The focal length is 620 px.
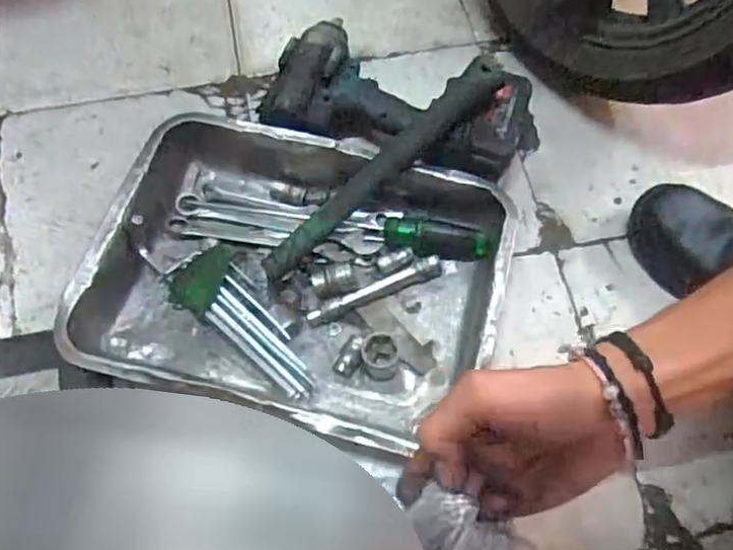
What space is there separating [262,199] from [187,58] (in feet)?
0.806

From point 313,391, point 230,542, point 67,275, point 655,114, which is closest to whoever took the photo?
point 230,542

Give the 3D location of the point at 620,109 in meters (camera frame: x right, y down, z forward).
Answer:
(0.300, -0.195, 0.725)

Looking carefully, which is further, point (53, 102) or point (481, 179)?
point (53, 102)

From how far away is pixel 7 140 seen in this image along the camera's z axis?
2.386 feet

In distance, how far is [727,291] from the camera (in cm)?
34.6

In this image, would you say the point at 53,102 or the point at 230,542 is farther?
the point at 53,102

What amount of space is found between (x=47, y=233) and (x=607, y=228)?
0.611 meters

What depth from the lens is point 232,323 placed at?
1.978 feet

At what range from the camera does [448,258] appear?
25.26 inches

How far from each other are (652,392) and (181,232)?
494 millimetres

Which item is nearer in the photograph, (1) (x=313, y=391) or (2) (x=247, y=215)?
(1) (x=313, y=391)

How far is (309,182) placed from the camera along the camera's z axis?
678 mm

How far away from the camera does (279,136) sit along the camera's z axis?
655mm

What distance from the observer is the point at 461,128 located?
25.03 inches

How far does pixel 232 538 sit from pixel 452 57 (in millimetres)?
597

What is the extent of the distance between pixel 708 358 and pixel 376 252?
1.202 ft

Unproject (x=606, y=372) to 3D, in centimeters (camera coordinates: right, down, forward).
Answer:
(12.9, 5.2, 33.2)

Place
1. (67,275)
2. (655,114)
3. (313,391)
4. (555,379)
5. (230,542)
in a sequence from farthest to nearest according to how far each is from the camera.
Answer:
1. (655,114)
2. (67,275)
3. (313,391)
4. (230,542)
5. (555,379)

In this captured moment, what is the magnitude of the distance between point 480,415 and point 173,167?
475 millimetres

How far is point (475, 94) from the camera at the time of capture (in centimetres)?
63.3

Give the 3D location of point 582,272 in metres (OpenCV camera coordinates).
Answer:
(0.230, -0.002, 0.657)

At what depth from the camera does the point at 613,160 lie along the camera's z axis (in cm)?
71.4
